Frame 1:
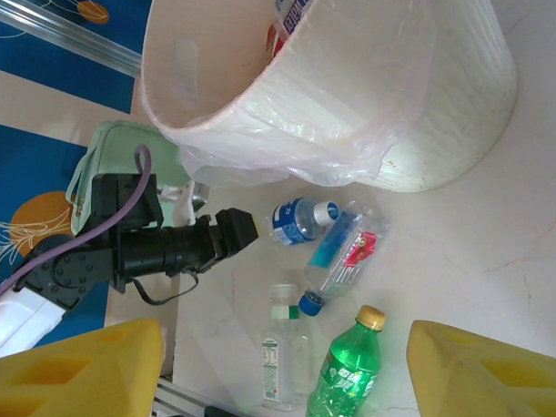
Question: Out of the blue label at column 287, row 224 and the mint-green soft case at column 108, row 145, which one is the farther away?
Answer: the mint-green soft case

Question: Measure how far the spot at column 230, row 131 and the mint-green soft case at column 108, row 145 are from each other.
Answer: 50.8 cm

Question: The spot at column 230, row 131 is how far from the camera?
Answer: 22.6 cm

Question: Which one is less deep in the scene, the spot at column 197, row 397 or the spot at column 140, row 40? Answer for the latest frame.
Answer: the spot at column 197, row 397

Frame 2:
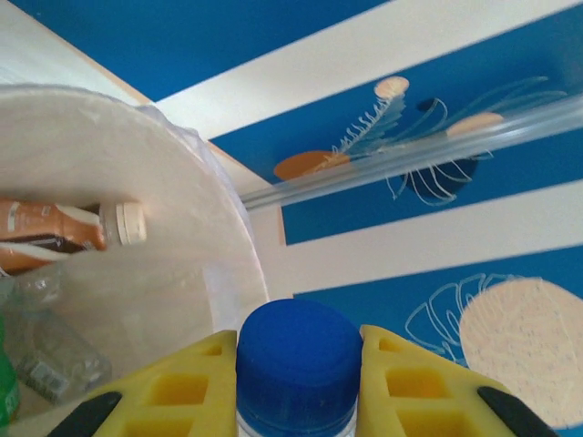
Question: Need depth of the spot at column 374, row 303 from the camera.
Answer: 72.7 cm

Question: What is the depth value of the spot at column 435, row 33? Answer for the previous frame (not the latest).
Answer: 20.4 cm

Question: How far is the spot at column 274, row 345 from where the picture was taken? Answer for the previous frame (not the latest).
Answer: 47.8 cm

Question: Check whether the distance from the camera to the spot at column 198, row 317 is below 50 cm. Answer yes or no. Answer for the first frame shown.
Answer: no

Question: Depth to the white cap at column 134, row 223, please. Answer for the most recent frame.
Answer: 27.6 cm

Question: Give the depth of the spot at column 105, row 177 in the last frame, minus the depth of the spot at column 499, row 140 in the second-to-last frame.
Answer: -11.8 cm

